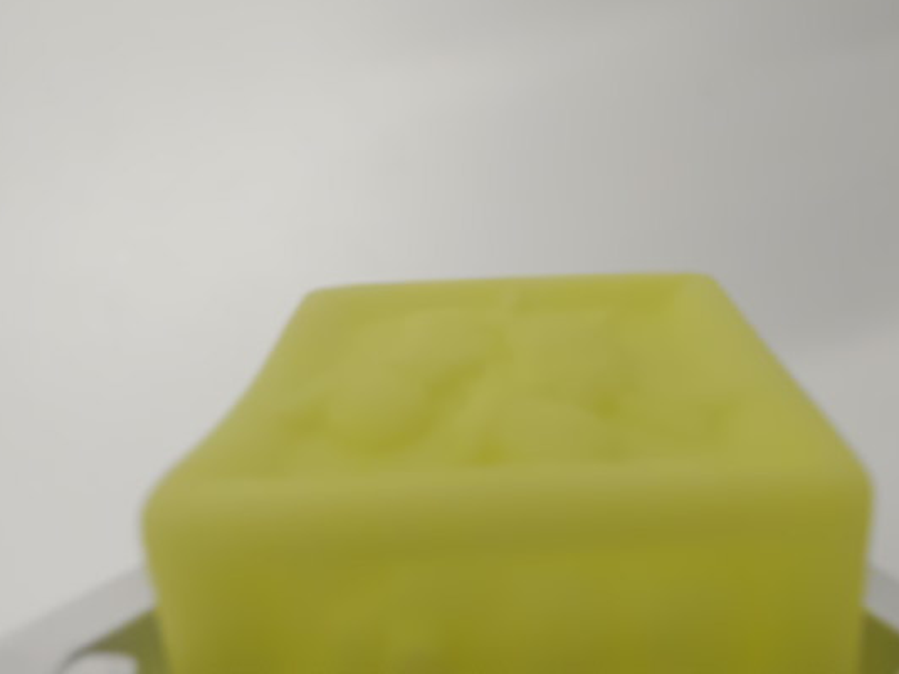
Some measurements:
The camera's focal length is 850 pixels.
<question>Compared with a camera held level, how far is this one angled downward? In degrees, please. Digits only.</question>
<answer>68</answer>
